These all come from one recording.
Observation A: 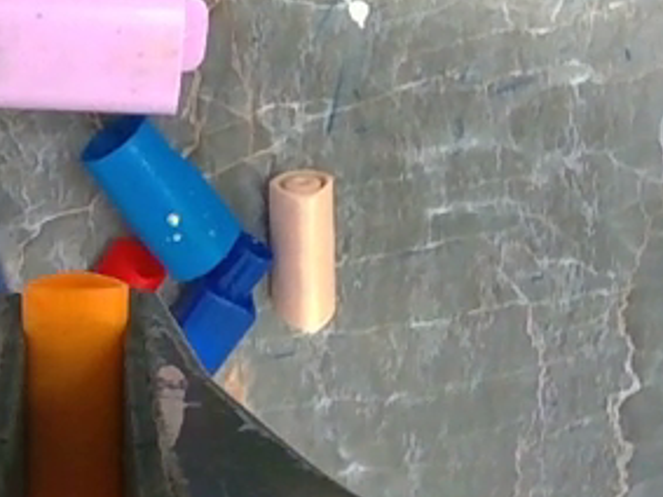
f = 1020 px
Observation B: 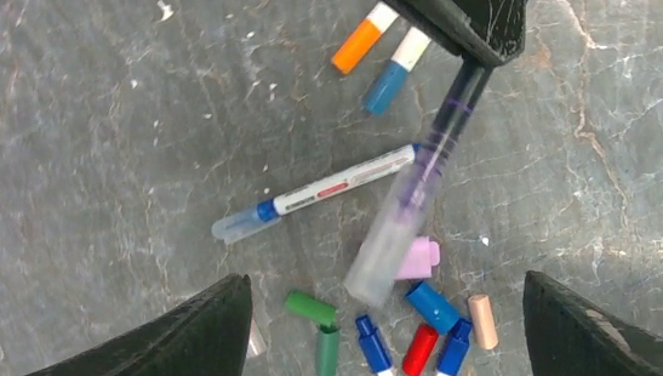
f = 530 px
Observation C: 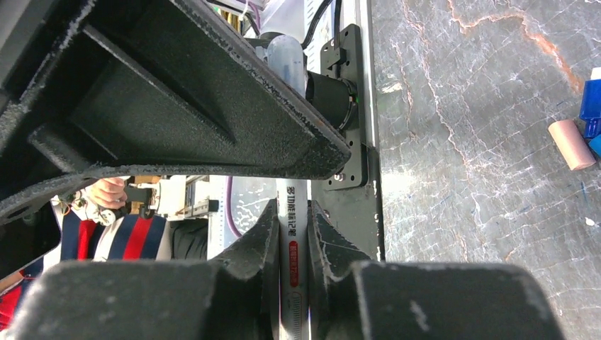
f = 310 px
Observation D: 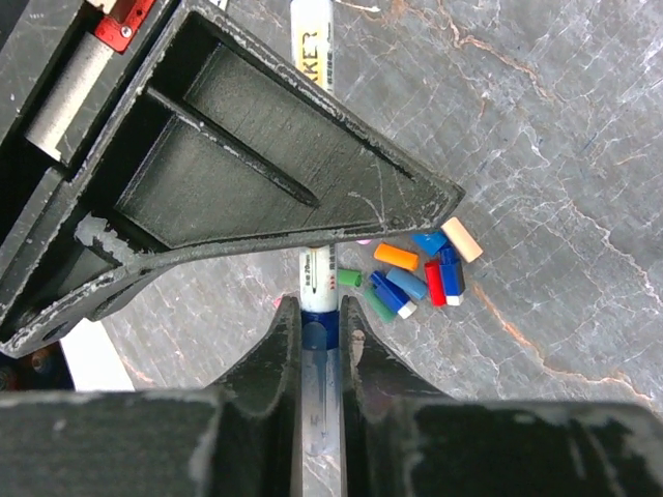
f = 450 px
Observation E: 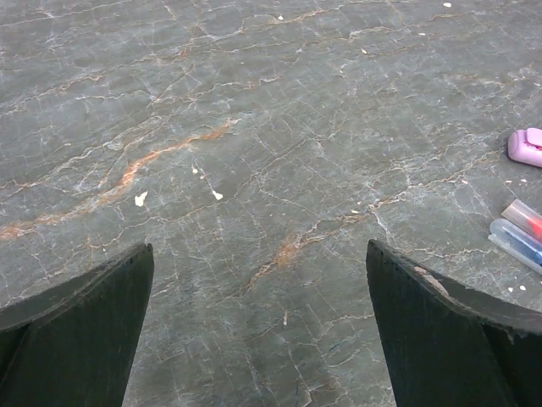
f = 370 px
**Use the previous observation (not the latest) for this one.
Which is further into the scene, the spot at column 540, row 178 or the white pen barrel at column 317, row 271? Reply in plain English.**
It would be the spot at column 540, row 178.

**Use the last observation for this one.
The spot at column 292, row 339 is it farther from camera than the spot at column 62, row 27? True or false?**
false

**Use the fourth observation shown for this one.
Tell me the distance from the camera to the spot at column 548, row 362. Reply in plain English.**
Close to 29.4 cm.

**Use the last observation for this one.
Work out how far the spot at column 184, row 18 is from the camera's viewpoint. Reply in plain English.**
31.3 cm or so.

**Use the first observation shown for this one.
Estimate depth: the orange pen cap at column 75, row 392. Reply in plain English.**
11.6 cm.

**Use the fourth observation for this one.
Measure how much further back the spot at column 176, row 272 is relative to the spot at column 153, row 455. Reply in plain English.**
Just about 45.8 cm.

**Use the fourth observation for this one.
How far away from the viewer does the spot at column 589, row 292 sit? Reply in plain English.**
The camera is 26.7 cm from the spot at column 589, row 292.

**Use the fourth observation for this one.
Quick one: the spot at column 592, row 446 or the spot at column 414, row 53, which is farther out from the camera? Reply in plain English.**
Probably the spot at column 414, row 53.

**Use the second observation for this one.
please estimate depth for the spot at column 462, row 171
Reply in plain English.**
Approximately 29.5 cm.

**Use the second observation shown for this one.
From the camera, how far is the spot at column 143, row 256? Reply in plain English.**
I'd say 33.9 cm.

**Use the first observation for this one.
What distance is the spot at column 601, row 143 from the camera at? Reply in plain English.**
21.0 cm, roughly.

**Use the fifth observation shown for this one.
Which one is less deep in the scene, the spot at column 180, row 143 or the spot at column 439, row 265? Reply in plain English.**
I'd say the spot at column 439, row 265.

